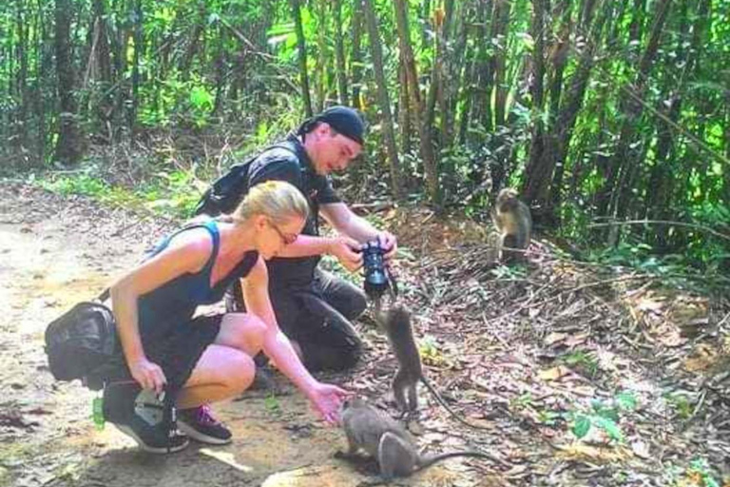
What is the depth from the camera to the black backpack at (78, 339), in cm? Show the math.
Opposite edges: (94, 300), (94, 389)
True span parallel to the image plane: about 34.9 cm
Apparent span = 389 - 300 = 89 px
Focal length: about 920 px
Distance = focal length * true span / apparent span = 920 * 34.9 / 89 = 360.8 cm
